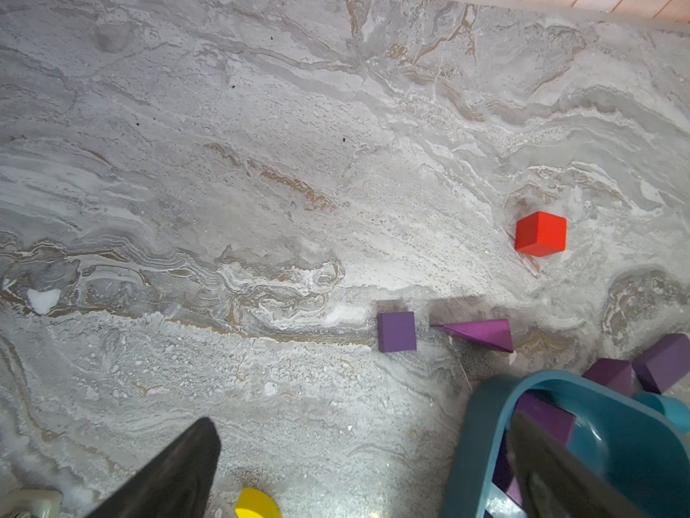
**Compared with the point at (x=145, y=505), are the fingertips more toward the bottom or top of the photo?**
top

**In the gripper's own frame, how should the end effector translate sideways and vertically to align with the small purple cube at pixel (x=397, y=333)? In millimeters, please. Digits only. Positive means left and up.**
[-28, -69]

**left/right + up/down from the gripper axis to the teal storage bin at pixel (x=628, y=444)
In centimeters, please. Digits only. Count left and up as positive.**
[-22.0, -14.8]

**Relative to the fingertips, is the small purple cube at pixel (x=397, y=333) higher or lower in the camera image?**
higher

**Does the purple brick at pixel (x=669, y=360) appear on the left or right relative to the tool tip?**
right

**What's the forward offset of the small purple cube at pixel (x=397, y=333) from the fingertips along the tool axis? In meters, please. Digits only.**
0.127

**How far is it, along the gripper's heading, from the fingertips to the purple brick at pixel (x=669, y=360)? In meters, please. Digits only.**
0.146

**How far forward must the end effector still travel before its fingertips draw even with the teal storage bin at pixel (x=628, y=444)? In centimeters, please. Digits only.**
9.0

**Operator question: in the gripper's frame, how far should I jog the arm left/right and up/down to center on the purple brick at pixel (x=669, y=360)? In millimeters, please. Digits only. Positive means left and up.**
[-291, -116]

